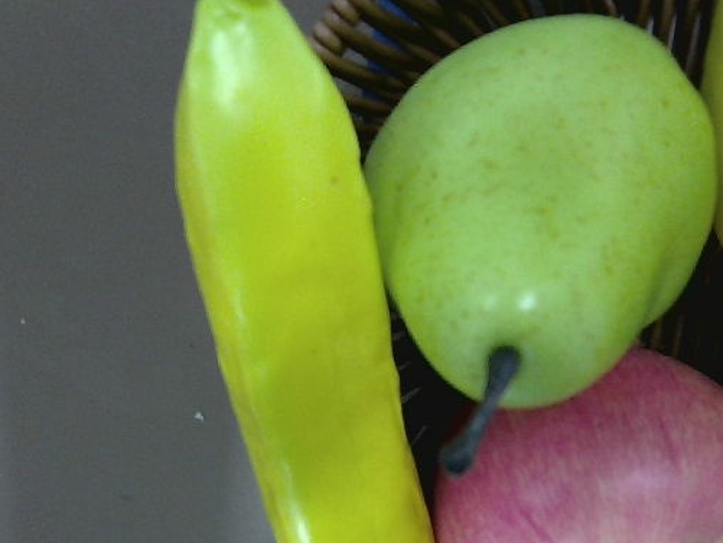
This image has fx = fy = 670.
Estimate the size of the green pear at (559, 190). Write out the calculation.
True span ~ 6.9 cm
Endpoints: (397, 307), (696, 93)
Apparent span = sqrt((696 - 397)**2 + (307 - 93)**2) = 368 px
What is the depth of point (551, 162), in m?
0.11
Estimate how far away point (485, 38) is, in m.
0.13
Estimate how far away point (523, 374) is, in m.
0.11
